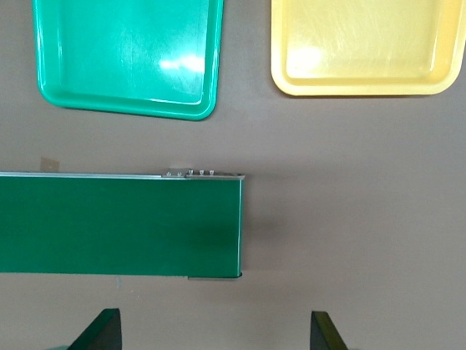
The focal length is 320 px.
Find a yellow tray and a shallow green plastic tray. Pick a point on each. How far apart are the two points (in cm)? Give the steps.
Yellow tray: pixel (336, 48), depth ≈ 46.5 cm
Shallow green plastic tray: pixel (119, 56), depth ≈ 46.8 cm
Gap across the image ≈ 31.6 cm
Depth gap = 46.8 − 46.5 = 0.3 cm
Total distance = √(gap across the image² + depth gap²) = √(31.6² + 0.3²) = 31.6 cm
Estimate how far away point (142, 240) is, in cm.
46.9
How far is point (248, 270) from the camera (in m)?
0.561
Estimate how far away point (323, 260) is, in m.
0.556
